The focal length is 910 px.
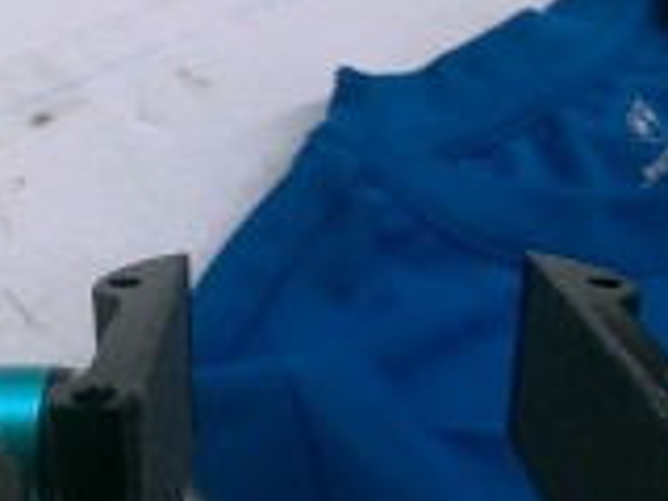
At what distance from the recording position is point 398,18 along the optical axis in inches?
8.54

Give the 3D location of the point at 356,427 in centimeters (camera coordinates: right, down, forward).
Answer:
(0.3, 2.5, 12.5)

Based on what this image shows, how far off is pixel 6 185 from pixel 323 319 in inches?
2.32

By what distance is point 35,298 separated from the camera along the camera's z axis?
142 millimetres

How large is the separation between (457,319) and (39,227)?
74 millimetres

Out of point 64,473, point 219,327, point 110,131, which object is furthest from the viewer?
point 110,131

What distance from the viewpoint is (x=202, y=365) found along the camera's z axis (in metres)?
0.139

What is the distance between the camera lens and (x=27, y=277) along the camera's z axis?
0.473 feet

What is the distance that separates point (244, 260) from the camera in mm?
152

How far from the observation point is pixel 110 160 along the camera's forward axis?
16.4cm

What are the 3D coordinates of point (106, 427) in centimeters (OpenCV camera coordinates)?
(-1.9, 1.5, 7.4)

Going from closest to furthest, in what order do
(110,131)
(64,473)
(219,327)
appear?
(64,473), (219,327), (110,131)

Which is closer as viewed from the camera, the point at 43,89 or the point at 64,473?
the point at 64,473

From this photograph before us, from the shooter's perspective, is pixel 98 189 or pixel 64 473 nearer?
pixel 64 473

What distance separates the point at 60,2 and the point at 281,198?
0.067 metres

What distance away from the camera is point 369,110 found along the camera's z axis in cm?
18.1

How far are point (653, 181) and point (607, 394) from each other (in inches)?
4.89

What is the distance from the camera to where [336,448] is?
12.1 centimetres

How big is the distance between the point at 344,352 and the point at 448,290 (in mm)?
27

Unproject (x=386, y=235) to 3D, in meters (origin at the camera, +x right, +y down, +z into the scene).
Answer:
(0.009, -0.002, 0.164)

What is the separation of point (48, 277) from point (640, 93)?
0.482ft

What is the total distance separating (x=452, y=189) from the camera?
171mm
